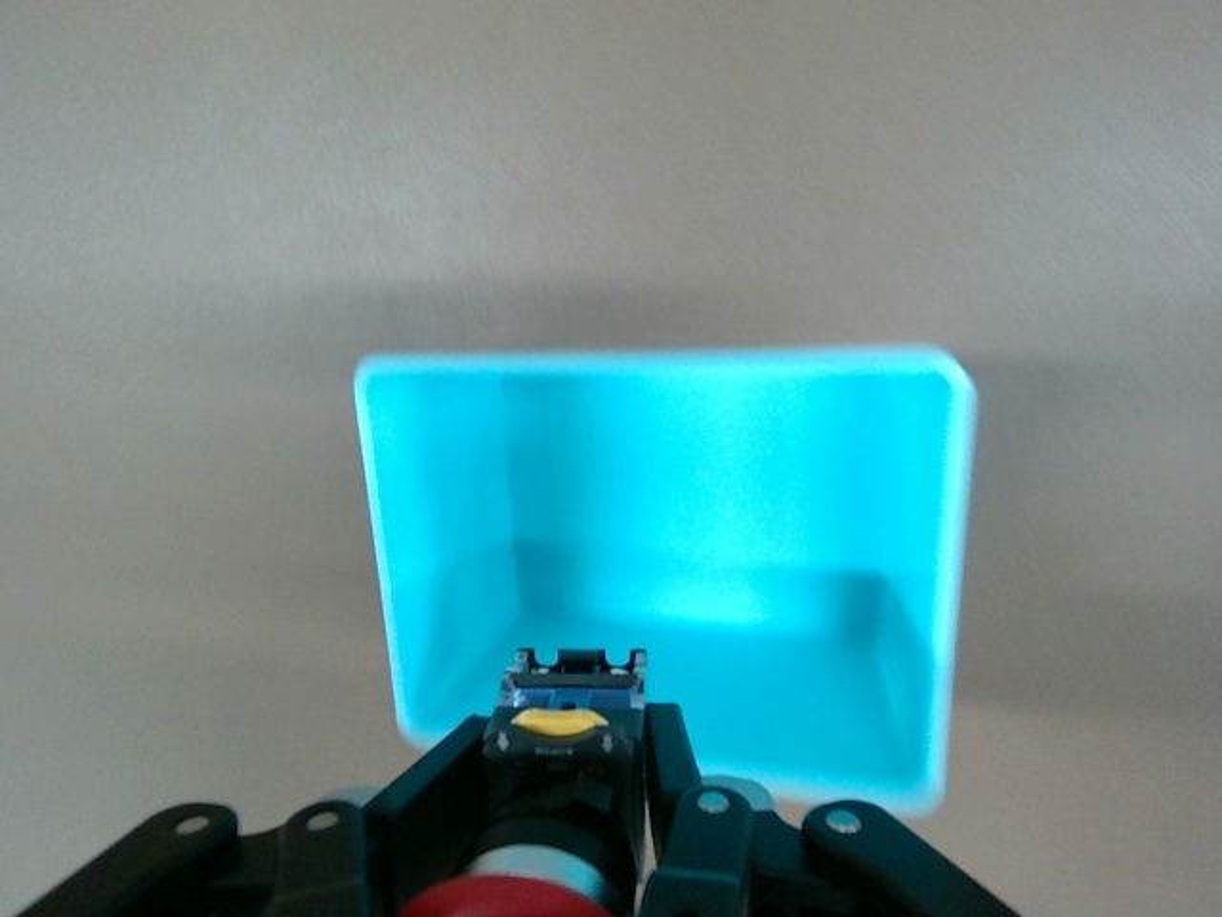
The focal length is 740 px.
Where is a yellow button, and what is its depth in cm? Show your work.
Position in the image: (541, 721)
Edges: (512, 723), (608, 723)
Apparent size = 608 - 512 = 96 px
Actual size ~ 1.7 cm
Depth = focal length * actual size / apparent size = 740 * 1.7 / 96 = 13.1 cm
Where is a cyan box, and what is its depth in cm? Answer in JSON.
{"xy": [749, 516], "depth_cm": 23.9}
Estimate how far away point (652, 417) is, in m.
0.239
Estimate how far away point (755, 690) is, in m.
0.213
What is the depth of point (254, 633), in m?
0.310
